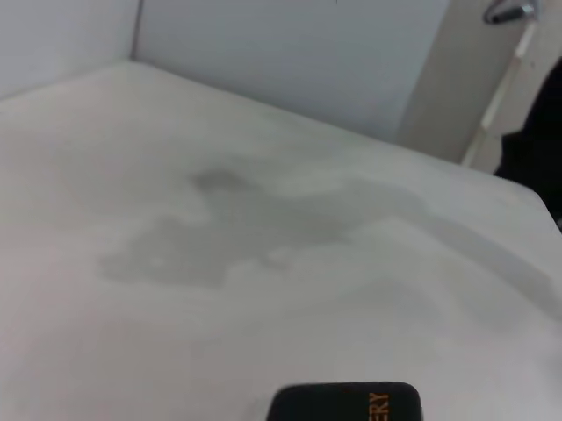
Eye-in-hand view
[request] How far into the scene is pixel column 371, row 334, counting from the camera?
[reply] About 346 mm from the camera.
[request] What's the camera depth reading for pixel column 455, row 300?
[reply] About 410 mm.
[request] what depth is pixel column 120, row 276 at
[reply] It's about 333 mm away.
